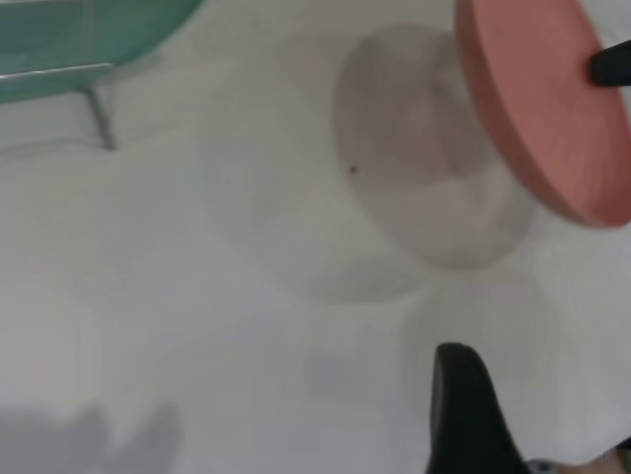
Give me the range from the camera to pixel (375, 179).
approx. 471 mm
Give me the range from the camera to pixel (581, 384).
approx. 506 mm
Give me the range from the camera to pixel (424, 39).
approx. 529 mm
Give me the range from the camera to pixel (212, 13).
approx. 450 mm
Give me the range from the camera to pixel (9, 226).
approx. 357 mm
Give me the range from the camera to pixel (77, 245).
approx. 369 mm
